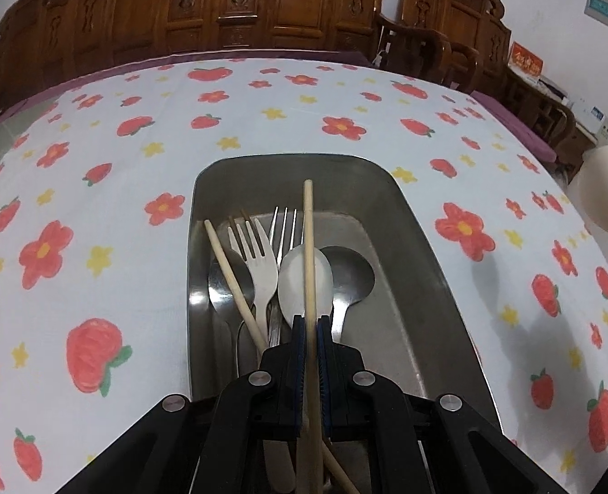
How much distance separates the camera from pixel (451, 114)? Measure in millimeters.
Somewhere near 427 mm.
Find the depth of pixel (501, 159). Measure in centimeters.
35.6 cm.
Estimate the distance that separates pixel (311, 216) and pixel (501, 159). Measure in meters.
The distance is about 0.390 m.
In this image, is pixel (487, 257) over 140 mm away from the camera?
Yes.
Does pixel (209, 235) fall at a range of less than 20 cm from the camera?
Yes.
